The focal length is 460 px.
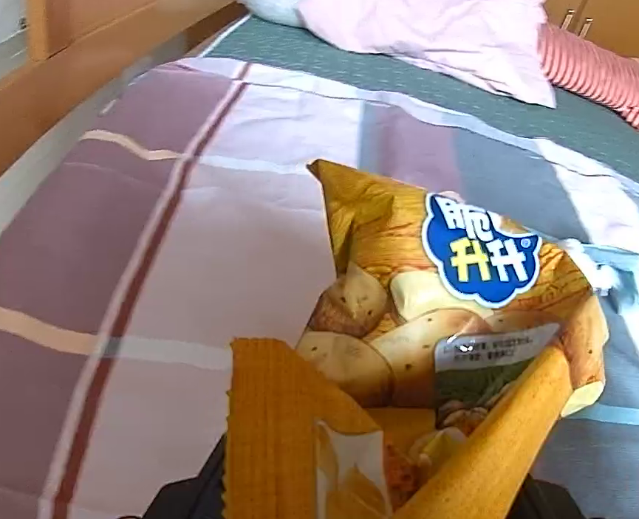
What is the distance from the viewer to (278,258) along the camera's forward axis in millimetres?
318

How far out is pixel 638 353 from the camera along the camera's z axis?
12.63 inches

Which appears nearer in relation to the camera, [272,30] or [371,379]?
[371,379]

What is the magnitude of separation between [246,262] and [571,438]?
9.90 inches

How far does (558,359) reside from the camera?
8.1 centimetres

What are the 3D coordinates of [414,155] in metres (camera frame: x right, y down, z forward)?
(0.099, -0.113, 0.468)

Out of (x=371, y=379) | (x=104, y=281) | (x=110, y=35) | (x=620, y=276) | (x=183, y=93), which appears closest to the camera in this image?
(x=371, y=379)

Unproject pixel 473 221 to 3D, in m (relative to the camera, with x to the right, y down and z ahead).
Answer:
(0.036, -0.010, 0.103)

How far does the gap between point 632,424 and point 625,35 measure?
4.454ft

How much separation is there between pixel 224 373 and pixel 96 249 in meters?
0.134

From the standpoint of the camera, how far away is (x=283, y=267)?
312 millimetres

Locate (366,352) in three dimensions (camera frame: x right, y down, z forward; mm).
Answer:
(10, 19, 93)

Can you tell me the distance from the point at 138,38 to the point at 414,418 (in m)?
0.545

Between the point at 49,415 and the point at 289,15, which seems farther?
the point at 289,15

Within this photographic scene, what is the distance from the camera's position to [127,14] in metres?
0.426

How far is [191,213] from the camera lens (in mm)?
337

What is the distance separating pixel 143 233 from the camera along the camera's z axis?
1.024 feet

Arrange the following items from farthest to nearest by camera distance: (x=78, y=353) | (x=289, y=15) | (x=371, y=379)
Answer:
(x=289, y=15) > (x=78, y=353) > (x=371, y=379)

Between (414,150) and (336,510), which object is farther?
(414,150)

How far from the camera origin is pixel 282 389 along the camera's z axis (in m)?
0.077

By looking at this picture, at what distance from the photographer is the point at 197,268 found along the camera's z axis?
29.9 cm

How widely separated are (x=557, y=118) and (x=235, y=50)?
1.844 feet

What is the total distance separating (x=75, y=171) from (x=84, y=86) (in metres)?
0.122
